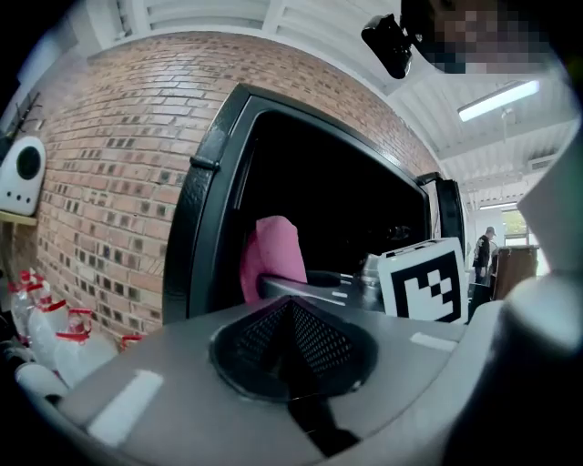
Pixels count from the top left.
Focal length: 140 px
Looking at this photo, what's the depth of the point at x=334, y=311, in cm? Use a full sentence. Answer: Relative to the camera, the point at x=334, y=311 sits at a depth of 7.6 cm.
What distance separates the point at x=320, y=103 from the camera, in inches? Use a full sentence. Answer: The distance from the camera to the point at x=320, y=103 is 23.7 in.
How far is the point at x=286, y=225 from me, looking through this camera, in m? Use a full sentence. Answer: From the lens, the point at x=286, y=225 is about 0.150 m away.
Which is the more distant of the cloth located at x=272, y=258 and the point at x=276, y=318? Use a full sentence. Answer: Checking the cloth located at x=272, y=258 against the point at x=276, y=318, the farther from the camera turns out to be the cloth located at x=272, y=258.
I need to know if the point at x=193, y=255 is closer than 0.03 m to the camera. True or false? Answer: false
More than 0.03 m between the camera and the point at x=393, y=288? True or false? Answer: true
